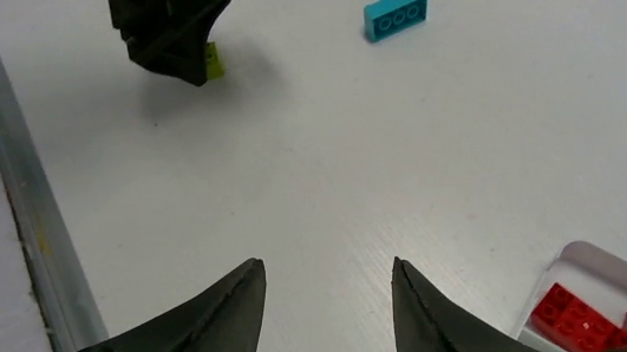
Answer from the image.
**Question:** From the camera's perspective, if the gripper moves sideways to knock the cyan lego at pixel <400, 11> aside, is the gripper side farthest from the cyan lego at pixel <400, 11> its right or left?
**Answer:** left

**Question:** If you ran np.flipud on the photo, which side would the white tray at pixel <611, 284> appear on, left or right?
**Answer:** right

**Question:** Someone facing the camera is told to glance toward the white tray at pixel <611, 284>. With 12 o'clock straight ahead, should they glance nearer 3 o'clock or 9 o'clock?
**Answer:** 9 o'clock

